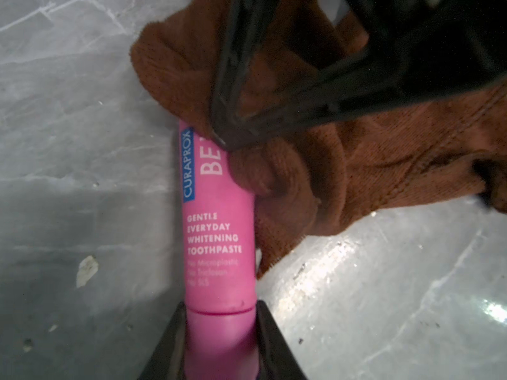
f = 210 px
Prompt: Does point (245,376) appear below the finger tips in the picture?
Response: yes

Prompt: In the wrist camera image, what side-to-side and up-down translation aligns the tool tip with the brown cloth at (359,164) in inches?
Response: 2.6 to the right, 2.0 up

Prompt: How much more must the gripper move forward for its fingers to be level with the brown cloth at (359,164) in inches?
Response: 1.6

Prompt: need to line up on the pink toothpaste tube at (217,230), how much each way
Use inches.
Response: 0.2 to the left, 1.4 up

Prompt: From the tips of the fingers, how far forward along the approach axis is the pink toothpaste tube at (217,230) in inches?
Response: 0.3

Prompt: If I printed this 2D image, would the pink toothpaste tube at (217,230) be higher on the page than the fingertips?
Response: yes

